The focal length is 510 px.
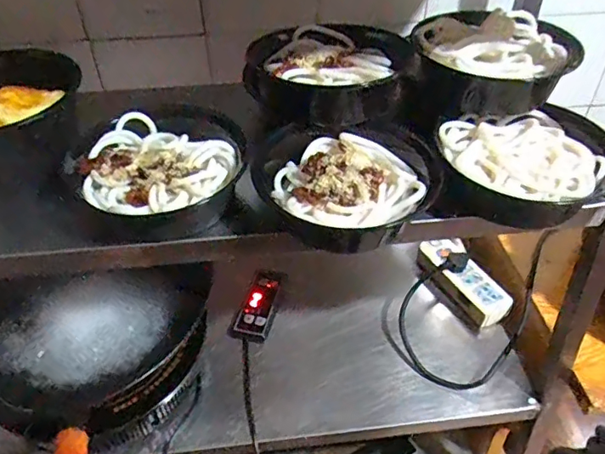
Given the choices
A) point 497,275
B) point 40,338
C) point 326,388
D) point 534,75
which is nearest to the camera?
point 534,75

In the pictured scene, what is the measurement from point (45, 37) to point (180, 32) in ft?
0.572

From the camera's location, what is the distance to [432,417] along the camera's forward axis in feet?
2.230

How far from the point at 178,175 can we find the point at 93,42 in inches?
13.61

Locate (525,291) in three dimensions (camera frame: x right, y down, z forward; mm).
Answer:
(334, 96, 772)

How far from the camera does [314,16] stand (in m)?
0.693

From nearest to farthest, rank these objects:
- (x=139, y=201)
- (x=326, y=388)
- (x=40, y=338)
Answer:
(x=139, y=201)
(x=40, y=338)
(x=326, y=388)

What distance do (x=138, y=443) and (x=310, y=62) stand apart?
0.510m

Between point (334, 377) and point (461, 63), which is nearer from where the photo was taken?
point (461, 63)

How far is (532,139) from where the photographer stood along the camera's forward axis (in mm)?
508

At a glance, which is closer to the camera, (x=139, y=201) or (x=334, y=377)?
(x=139, y=201)

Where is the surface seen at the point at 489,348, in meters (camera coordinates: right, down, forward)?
(0.274, 0.177, 0.752)

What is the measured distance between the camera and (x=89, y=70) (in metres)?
0.716

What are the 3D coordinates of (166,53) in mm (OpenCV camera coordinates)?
(-189, -241, 718)

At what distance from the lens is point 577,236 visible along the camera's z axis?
726mm

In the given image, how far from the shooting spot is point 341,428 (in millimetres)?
678

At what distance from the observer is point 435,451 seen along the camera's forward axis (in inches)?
37.22

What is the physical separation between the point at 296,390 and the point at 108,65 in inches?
20.62

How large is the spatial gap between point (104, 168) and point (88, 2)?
304 millimetres

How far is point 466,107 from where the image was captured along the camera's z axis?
531mm

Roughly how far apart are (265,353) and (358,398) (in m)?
0.145

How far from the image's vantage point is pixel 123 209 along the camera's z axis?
447 mm

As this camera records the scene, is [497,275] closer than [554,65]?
No
